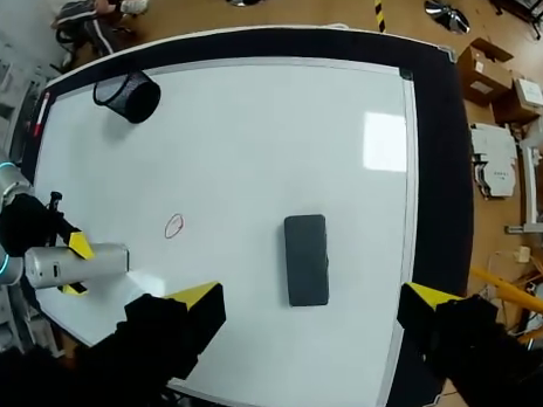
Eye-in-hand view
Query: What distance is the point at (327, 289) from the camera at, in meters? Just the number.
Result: 0.275
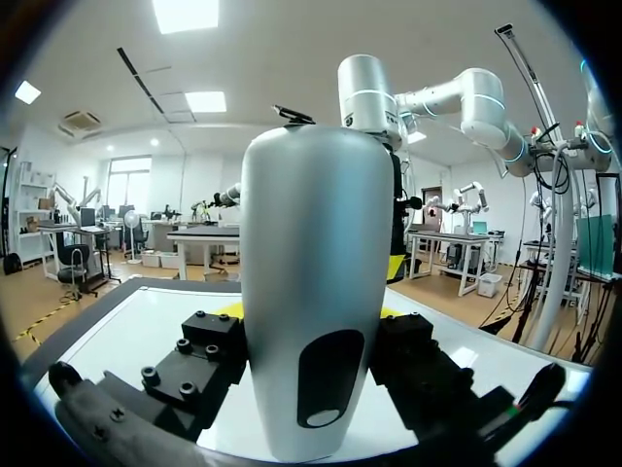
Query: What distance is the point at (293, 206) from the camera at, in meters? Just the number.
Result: 0.061
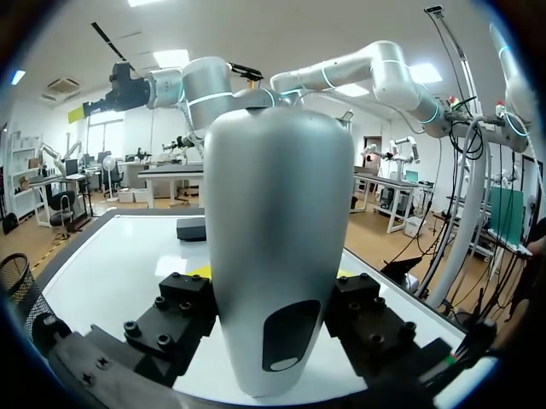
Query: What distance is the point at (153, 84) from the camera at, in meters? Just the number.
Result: 0.260
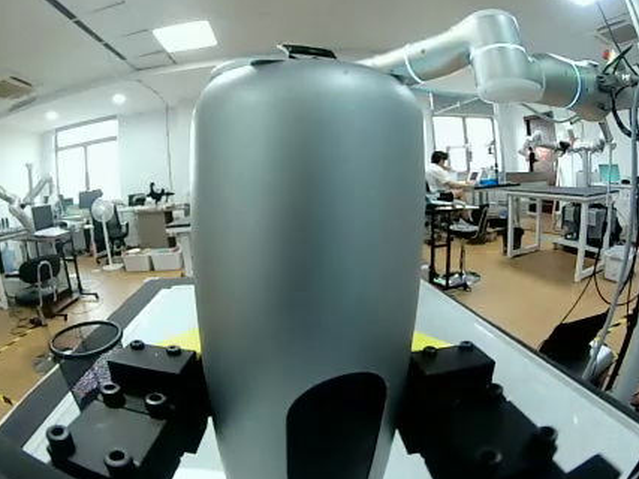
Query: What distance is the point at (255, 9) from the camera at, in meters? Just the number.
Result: 2.342
